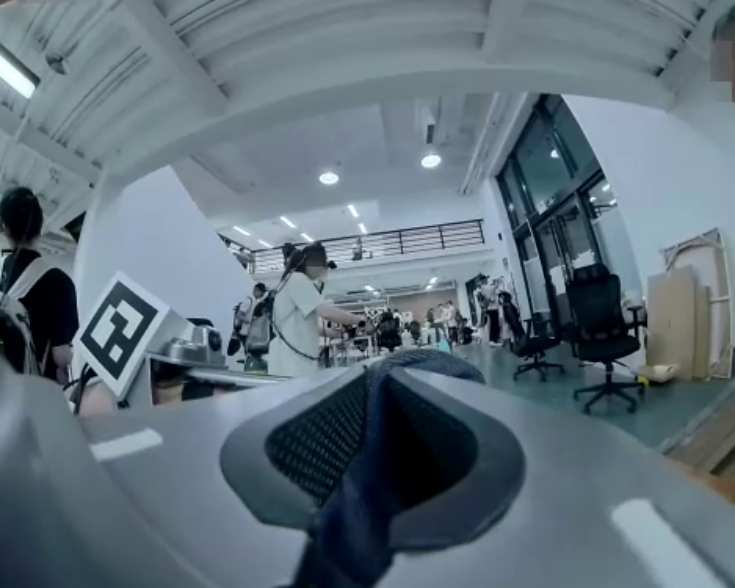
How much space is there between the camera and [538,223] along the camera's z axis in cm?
418.7

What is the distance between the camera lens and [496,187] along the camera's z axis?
18.495ft

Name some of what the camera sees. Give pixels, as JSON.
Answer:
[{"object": "dark blue cloth", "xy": [358, 532]}]

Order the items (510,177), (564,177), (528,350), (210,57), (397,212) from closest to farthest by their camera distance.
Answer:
(210,57)
(528,350)
(564,177)
(510,177)
(397,212)

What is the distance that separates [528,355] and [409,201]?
5374mm

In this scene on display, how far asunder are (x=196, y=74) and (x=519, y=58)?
82.97 inches

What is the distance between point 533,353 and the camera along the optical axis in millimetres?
2680

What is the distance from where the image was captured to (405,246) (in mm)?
6436

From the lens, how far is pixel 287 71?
3.643ft

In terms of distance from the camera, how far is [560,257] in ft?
12.18

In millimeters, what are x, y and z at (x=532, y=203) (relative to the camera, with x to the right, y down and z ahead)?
(3808, -1989, 4453)

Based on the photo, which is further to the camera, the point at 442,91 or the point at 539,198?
the point at 539,198

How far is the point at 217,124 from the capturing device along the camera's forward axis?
1.25m

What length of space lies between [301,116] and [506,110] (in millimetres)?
4752

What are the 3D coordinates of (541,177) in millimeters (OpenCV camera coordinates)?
(3688, -2337, 3852)

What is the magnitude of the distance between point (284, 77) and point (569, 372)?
4.15m

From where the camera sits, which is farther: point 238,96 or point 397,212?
point 397,212

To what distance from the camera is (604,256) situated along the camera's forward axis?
2652 millimetres
